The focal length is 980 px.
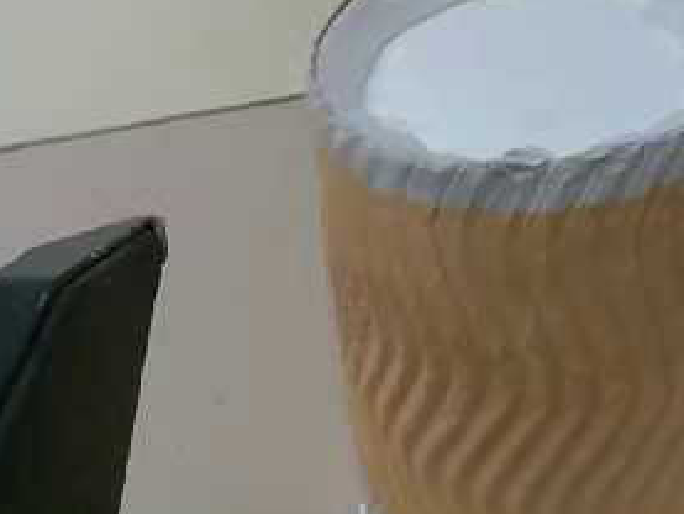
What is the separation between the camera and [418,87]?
0.106 metres

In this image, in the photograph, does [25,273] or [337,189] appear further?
[337,189]

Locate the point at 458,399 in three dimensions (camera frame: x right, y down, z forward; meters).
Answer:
(0.013, 0.015, 0.107)

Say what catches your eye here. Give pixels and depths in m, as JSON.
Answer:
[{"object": "lone upturned cup", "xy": [569, 339], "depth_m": 0.098}]

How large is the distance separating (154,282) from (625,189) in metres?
0.049

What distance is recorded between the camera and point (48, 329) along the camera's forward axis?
0.243 ft

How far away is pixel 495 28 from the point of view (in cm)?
11.4

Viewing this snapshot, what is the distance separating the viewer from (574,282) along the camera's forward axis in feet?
0.311

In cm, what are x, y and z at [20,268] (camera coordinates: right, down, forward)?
(-2.6, 0.1, 8.2)

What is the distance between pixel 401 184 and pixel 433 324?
0.017m

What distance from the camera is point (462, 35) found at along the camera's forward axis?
11.4 cm

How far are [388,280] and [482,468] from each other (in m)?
0.025

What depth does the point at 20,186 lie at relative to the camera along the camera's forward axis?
0.260 m

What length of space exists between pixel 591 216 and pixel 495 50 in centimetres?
2.8

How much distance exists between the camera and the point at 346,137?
0.099 metres

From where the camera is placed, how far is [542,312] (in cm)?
9.7
